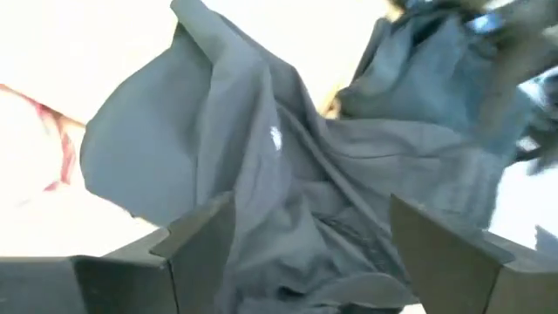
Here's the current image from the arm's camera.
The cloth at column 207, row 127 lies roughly 6.9 inches from the fingertips.
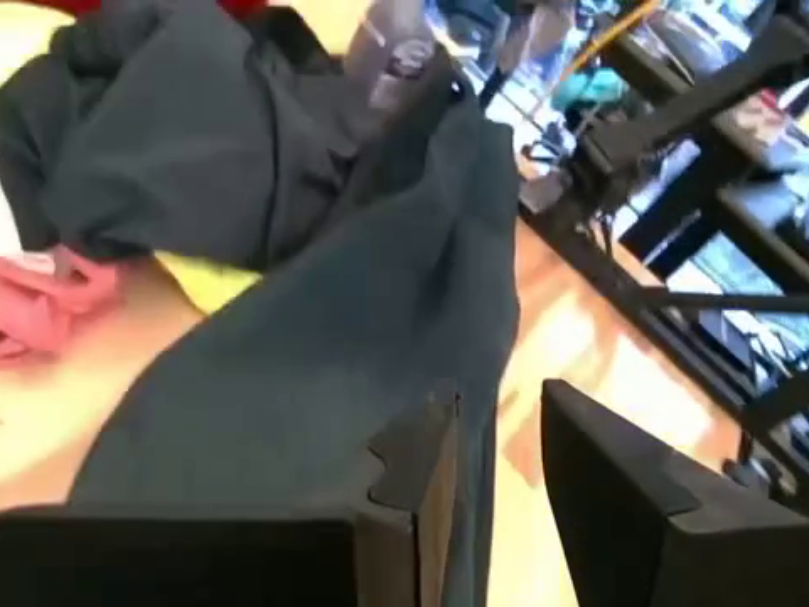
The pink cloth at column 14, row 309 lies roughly 12.2 inches from the fingertips.
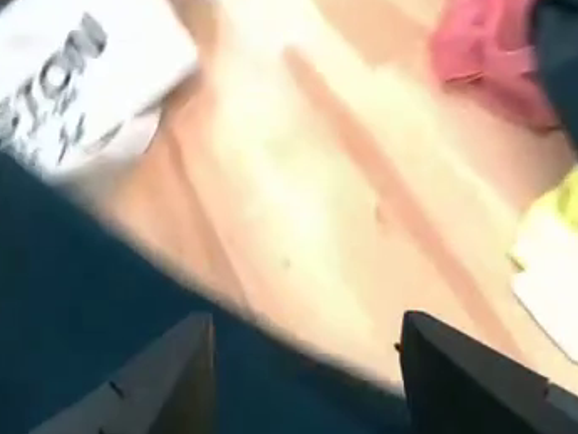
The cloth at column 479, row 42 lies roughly 9.8 inches from the fingertips.
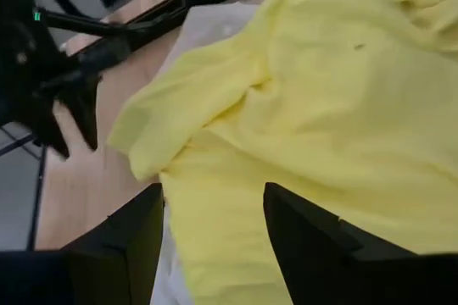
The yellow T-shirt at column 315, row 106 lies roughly 8.5 inches from the fingertips.
